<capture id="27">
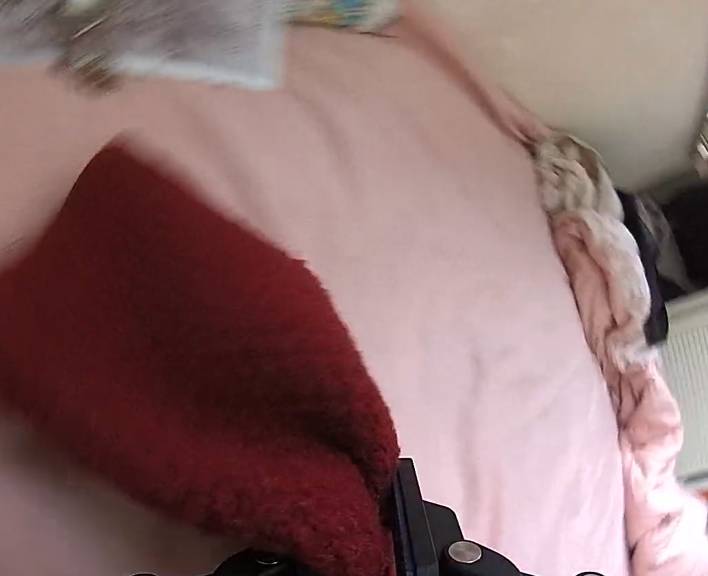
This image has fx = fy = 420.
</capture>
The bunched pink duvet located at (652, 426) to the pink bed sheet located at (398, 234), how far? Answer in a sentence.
That's roughly 97.8 centimeters.
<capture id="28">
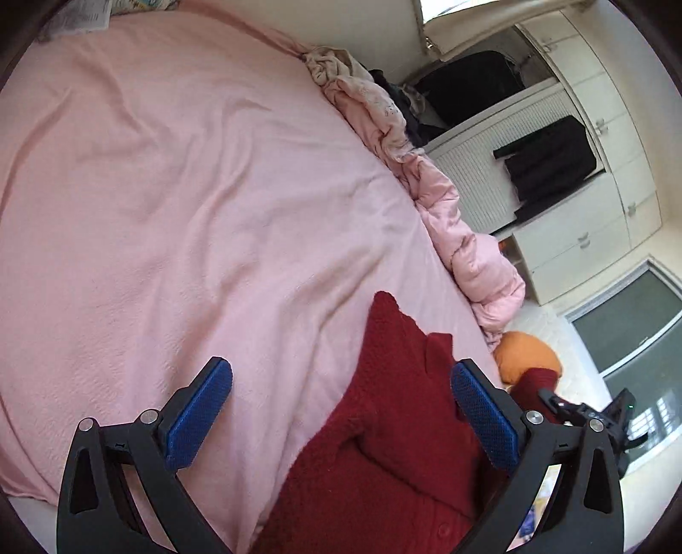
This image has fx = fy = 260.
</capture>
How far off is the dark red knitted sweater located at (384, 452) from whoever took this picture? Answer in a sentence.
Its depth is about 19.7 centimeters.
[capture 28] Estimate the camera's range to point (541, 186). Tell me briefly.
122.4 centimeters or so.
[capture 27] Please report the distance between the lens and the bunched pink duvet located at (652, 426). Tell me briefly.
Looks like 81.5 centimeters.
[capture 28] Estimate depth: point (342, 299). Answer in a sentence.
That's 26.3 centimeters.
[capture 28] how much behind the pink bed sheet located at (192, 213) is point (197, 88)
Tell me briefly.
5.0 centimeters behind.
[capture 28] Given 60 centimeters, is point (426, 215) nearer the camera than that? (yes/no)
No
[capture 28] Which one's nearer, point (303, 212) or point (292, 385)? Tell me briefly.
Point (292, 385), I think.
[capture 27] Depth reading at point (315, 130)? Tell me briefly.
21.3 centimeters from the camera.
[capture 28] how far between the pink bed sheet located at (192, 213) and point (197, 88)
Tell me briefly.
Roughly 20.4 centimeters in a straight line.
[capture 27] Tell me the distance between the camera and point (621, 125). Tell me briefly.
About 90.4 centimeters.
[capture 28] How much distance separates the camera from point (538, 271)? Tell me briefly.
Roughly 152.2 centimeters.
